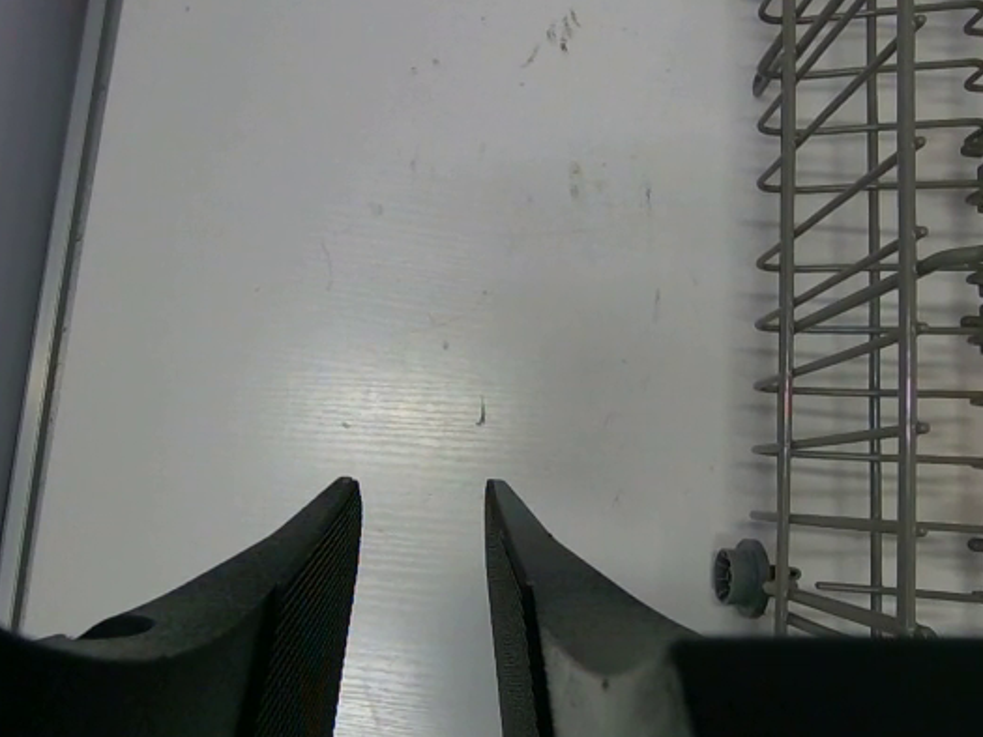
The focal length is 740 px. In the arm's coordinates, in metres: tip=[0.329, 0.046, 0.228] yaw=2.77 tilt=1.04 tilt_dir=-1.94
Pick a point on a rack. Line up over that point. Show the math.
Rack: pixel (852, 322)
Going straight down, the gripper lands at: (443, 513)
Gap right in the image: about 0.209 m
Gap up in the image: about 0.100 m
Image right, in the arm's axes = (cos(yaw), sin(yaw)) = (cos(2.77), sin(2.77)) = (-0.932, 0.363)
Image up, in the arm's axes = (-sin(yaw), cos(yaw)) = (-0.363, -0.932)
Move = gap right * image right + gap up * image up = 0.209 * (-0.932, 0.363) + 0.100 * (-0.363, -0.932) = (-0.231, -0.017) m
Goal = tip + move = (0.329, 0.046) + (-0.231, -0.017) = (0.098, 0.029) m
Length of the move = sqrt((-0.231)^2 + (-0.017)^2) = 0.232 m
Lined up already (within 0.02 m)? 0.232 >= 0.02, so no
